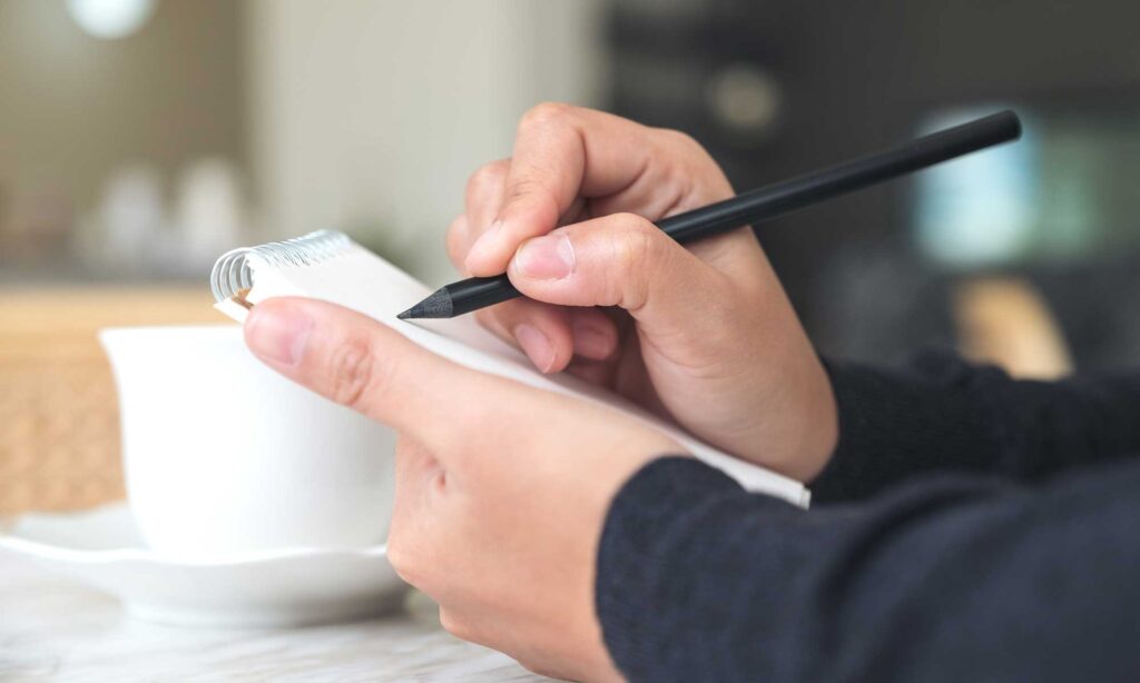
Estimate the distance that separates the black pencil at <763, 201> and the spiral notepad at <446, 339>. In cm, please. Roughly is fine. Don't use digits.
Ten centimetres
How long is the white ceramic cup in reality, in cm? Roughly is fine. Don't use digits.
Nine centimetres
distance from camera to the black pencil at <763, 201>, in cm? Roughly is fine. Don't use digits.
Forty-eight centimetres
